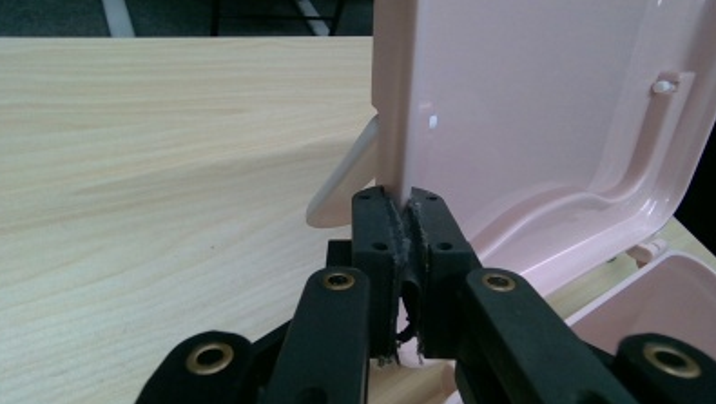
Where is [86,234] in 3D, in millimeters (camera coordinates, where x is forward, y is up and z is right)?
(252, -21, -175)

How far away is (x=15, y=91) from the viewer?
30.2 centimetres

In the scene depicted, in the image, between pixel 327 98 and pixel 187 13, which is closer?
pixel 327 98

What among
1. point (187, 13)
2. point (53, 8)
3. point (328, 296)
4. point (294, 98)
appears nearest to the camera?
point (328, 296)

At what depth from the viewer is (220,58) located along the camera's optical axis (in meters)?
0.401

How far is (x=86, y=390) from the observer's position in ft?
0.669

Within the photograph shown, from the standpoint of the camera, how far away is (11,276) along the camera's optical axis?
0.225 metres

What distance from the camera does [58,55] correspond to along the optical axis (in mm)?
337

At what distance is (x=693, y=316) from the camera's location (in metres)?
0.234

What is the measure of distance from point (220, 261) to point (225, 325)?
0.147ft

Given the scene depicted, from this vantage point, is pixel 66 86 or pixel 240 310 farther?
pixel 66 86

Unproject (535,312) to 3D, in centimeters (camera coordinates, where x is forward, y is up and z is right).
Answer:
(6.4, -1.8, 2.9)

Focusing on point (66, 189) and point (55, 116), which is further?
point (55, 116)

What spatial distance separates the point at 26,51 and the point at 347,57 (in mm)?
309

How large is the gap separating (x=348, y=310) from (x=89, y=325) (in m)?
0.223

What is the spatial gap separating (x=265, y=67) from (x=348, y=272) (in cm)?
38.5

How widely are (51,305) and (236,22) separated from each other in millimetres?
1594

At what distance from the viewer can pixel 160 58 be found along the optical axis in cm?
37.4

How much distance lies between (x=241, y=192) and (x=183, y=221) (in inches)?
1.94

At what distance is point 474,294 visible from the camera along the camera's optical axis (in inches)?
2.77

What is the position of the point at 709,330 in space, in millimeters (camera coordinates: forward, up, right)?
(228, -76, 206)

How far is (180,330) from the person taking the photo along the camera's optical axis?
23.5 centimetres

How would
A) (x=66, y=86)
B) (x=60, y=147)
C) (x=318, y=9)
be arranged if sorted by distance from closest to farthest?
(x=60, y=147) → (x=66, y=86) → (x=318, y=9)
